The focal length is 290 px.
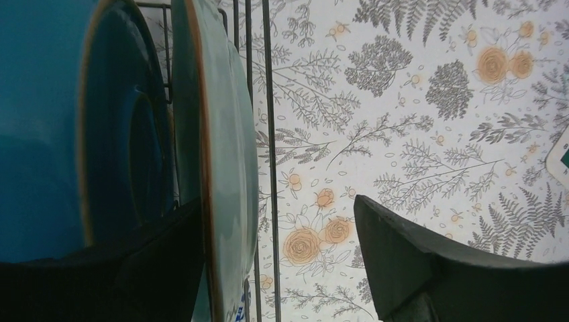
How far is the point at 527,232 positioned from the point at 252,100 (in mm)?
380

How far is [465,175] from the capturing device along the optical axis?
330 mm

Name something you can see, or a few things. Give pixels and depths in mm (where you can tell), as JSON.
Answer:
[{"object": "blue plate", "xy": [81, 133]}, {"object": "pale green plate", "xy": [227, 167], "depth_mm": 104}]

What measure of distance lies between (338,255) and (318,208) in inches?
2.30

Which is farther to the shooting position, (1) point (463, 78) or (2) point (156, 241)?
(1) point (463, 78)

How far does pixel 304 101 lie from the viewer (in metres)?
0.278

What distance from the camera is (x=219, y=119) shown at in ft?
0.330

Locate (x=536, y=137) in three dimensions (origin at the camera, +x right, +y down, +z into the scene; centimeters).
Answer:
(30.3, -3.2, 34.5)

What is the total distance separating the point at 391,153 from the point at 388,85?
2.79 inches

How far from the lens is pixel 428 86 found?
30.4cm

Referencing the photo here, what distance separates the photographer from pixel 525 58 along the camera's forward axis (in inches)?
12.78

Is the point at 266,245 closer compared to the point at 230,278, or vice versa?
the point at 230,278

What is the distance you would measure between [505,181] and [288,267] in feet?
0.919

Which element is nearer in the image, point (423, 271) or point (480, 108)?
point (423, 271)

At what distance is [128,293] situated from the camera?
0.229 ft

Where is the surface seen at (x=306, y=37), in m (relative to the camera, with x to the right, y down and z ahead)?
(0.019, -0.119, 0.270)

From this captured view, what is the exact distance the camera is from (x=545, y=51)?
0.329 meters

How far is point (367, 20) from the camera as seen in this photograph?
0.280 metres
